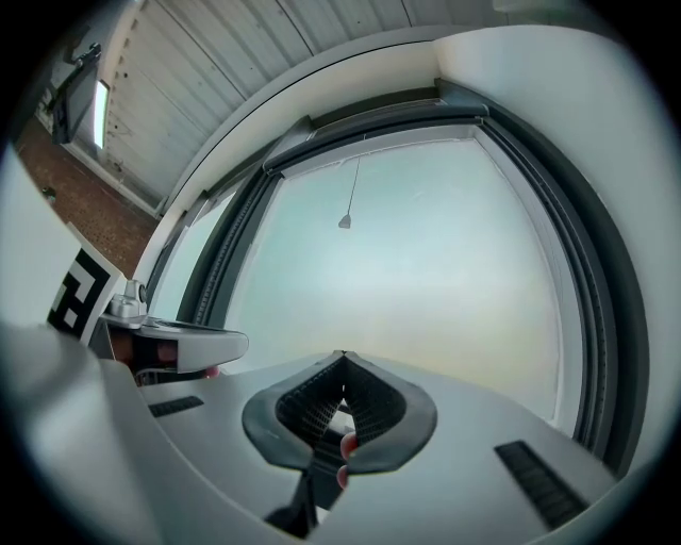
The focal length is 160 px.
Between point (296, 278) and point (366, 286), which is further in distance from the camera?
point (296, 278)

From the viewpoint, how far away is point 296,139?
75.7 centimetres

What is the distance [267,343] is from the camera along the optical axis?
31.0 centimetres

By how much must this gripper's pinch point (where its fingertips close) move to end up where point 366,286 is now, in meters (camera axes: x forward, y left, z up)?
(0.174, -0.046, 0.028)

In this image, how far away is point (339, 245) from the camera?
13.65 inches

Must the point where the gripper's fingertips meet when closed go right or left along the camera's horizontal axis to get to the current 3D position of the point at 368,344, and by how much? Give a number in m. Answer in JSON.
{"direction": "right", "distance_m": 0.045}

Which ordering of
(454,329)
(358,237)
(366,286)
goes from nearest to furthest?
1. (454,329)
2. (366,286)
3. (358,237)

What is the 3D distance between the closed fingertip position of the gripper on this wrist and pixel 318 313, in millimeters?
194

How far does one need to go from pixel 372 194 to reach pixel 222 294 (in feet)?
1.664

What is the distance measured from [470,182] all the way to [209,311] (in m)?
0.750

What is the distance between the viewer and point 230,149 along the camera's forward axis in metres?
1.082

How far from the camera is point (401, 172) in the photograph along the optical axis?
37.7cm

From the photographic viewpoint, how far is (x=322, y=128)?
2.956ft

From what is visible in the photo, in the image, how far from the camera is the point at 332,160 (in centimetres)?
53.3

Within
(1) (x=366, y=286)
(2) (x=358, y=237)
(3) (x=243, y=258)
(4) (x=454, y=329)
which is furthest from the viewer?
(3) (x=243, y=258)

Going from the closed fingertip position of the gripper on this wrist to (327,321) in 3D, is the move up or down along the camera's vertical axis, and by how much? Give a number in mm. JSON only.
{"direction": "down", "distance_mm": 36}

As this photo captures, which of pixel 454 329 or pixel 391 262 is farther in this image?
pixel 391 262

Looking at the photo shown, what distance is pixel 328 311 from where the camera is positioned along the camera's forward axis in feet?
0.946

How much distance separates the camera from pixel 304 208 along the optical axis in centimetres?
46.8

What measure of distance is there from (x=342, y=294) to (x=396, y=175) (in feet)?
1.130

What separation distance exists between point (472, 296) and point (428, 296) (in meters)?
0.070

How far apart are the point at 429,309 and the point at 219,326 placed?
0.526 meters

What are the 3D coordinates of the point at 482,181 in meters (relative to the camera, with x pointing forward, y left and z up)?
(0.273, -0.320, 0.211)

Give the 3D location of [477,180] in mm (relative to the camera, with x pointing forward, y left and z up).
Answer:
(280, -310, 215)

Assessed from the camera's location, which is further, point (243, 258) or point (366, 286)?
point (243, 258)

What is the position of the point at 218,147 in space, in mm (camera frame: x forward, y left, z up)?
(1049, 1181, 1178)

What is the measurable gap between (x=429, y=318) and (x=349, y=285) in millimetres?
147
